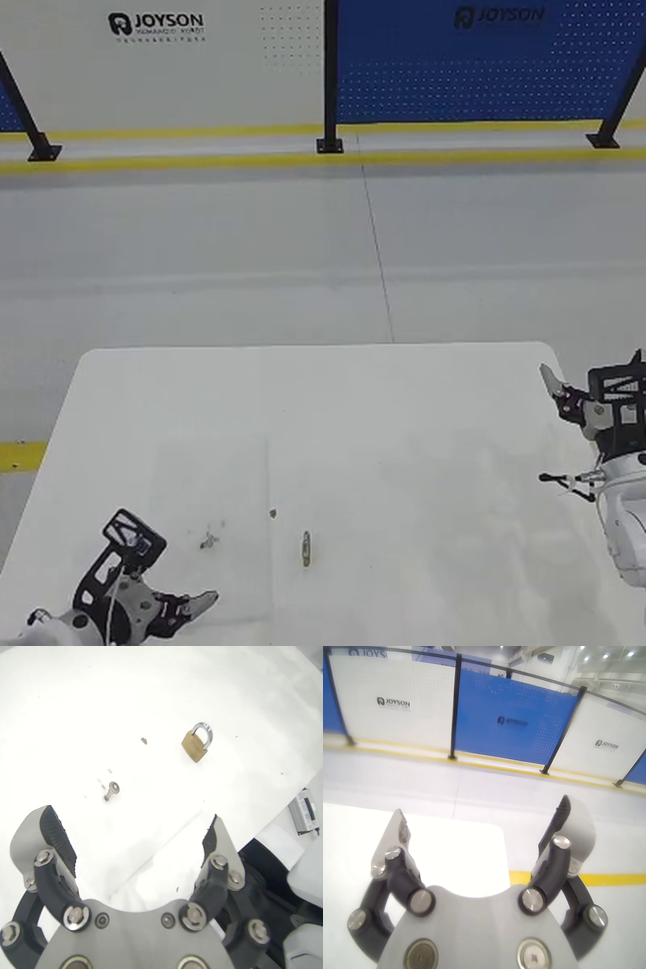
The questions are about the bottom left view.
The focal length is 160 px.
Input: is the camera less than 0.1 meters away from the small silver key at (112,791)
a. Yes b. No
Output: b
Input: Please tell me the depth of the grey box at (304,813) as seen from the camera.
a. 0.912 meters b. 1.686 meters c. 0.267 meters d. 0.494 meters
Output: a
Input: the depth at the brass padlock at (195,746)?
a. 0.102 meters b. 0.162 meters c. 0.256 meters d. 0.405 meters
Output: c
